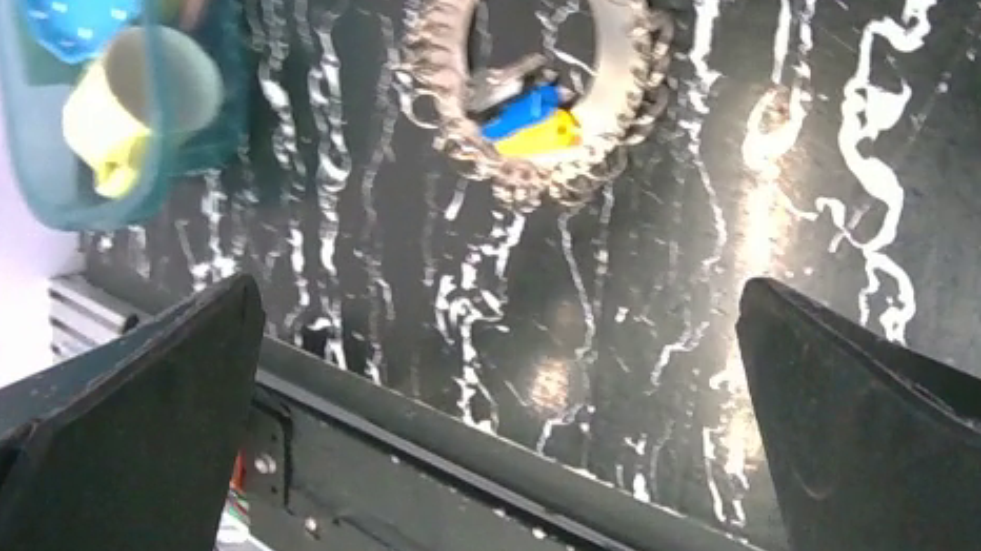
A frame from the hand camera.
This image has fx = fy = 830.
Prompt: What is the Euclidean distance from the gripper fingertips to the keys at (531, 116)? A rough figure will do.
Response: 27 cm

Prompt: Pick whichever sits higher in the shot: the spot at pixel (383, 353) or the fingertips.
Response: the fingertips

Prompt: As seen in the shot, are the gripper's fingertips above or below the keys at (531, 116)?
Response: below

